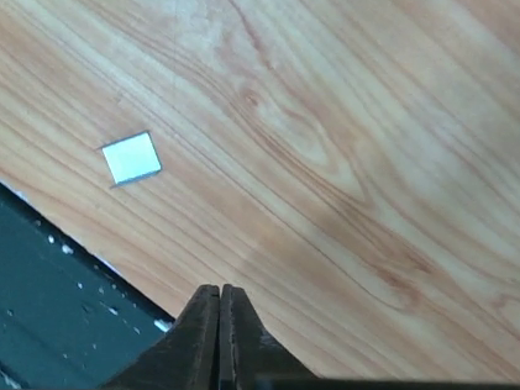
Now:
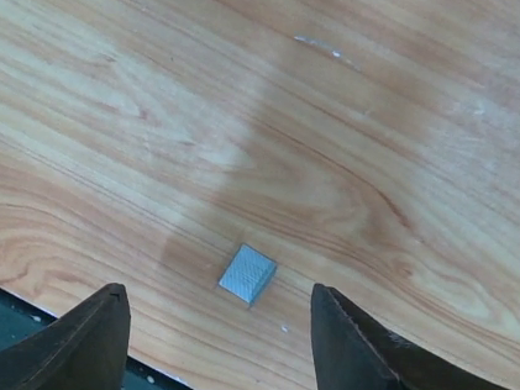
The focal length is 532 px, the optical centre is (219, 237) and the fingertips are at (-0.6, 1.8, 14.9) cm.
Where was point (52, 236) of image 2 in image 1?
out of view
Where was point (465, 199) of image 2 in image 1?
[316, 25]
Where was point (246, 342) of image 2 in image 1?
[97, 166]
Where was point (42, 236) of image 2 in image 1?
out of view
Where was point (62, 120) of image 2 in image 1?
out of view
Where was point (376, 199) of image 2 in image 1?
[231, 14]
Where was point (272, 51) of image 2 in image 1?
out of view
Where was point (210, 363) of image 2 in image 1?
[53, 180]
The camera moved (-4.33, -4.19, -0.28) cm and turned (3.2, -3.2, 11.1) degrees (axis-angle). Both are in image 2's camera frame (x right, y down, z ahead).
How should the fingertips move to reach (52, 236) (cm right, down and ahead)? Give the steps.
Same point in image 1: out of view, so can't triangulate
Depth ≈ 17.6 cm
Right of the camera = (x - centre x) × depth / focal length = (52 - 219) × 17.6 / 532 = -5.5 cm
Down from the camera = (y - centre y) × depth / focal length = (236 - 237) × 17.6 / 532 = 0.0 cm
Offset = (right, down, depth) - fingertips = (-5.5, 0.0, 17.6) - (-0.6, 1.8, 14.9) = (-4.9, -1.8, 2.7) cm
Between the fingers? no
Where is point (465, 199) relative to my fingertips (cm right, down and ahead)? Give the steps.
Same point in image 1: (316, 25)
Lens distortion: small
With the camera's turn undone = (316, 25) rotated by (-3.2, 3.2, -11.1) degrees = (305, 39)
Parallax in x = 305 - 465 = -160 px
Pixels from centre = 305 - 219 = 86 px
Depth = (focal length × move right - pixels from centre × move ahead) / parallax = (532 × (-4.33) - 86 × (-0.28)) / (-160) = (-2303.56 - (-24.08)) / (-160) = -2279.48 / (-160) = 14.2 cm
Right of the camera = (x - centre x) × depth / focal length = (465 - 219) × 14.2 / 532 = 6.6 cm
Down from the camera = (y - centre y) × depth / focal length = (199 - 237) × 14.2 / 532 = -1.0 cm
Offset = (right, down, depth) - fingertips = (6.6, -1.0, 14.2) - (-0.6, 1.8, 14.9) = (7.2, -2.8, -0.7) cm
Between the fingers? no
